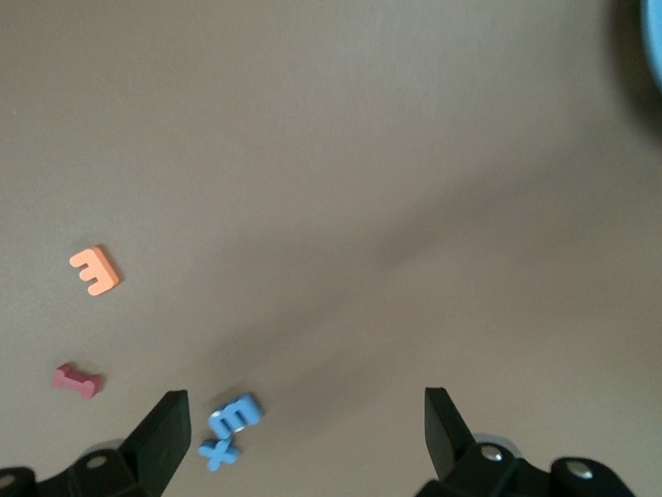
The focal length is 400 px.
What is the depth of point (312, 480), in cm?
32.4
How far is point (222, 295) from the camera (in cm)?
28.8
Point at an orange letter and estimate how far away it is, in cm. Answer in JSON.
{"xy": [99, 269], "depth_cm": 27.8}
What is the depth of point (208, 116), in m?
0.259
